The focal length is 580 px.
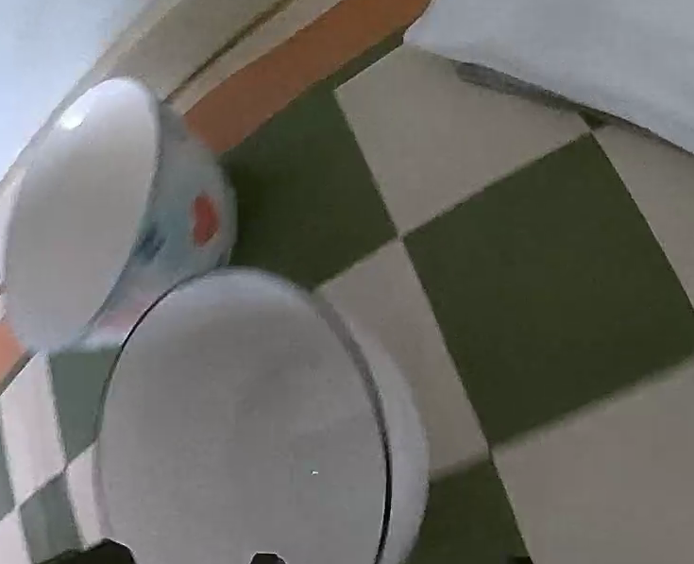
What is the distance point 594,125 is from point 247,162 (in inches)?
5.73

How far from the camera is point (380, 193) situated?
215 millimetres

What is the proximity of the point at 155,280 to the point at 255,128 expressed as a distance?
9.4cm

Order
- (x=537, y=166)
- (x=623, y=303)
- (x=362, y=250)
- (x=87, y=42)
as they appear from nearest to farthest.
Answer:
(x=623, y=303), (x=537, y=166), (x=362, y=250), (x=87, y=42)

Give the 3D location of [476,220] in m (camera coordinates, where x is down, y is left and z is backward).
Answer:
(-0.021, -0.042, -0.192)

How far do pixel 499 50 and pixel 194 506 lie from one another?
0.604ft

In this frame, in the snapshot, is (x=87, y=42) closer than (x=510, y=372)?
No

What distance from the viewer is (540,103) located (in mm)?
188

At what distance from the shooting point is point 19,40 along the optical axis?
0.238 metres

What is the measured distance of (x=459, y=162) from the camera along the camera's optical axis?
200 mm

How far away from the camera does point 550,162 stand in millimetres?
182

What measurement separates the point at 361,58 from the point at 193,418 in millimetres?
158

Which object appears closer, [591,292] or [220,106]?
[591,292]

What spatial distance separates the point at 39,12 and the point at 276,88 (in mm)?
124

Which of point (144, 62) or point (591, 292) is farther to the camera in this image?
point (144, 62)

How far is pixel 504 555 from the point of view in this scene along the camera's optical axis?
161mm

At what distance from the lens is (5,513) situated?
33.0 centimetres

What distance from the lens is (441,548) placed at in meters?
0.173

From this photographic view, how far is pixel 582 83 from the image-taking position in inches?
6.60

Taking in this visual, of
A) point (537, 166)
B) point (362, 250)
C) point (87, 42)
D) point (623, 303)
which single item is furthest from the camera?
point (87, 42)

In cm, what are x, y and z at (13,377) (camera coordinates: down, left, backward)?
(5.1, 22.3, -34.3)

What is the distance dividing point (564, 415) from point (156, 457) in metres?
0.132

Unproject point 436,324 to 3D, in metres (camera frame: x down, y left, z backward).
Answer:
(0.014, -0.029, -0.191)
